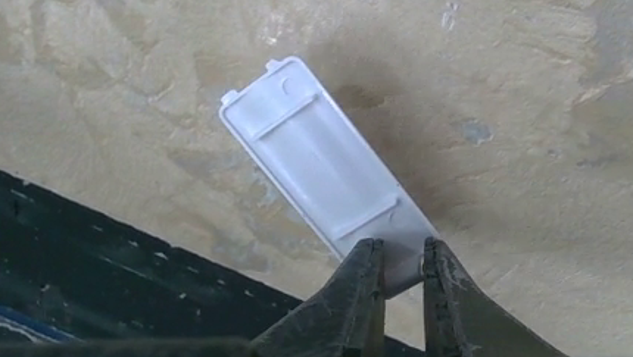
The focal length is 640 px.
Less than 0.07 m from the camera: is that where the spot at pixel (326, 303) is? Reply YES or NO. NO
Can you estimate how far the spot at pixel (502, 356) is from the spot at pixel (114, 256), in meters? ~0.170 m
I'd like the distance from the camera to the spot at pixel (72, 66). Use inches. ~7.6 in
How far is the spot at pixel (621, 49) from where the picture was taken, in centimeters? ~13.6 cm
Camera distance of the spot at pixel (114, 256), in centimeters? ~22.2 cm
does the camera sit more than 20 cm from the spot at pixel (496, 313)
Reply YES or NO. NO
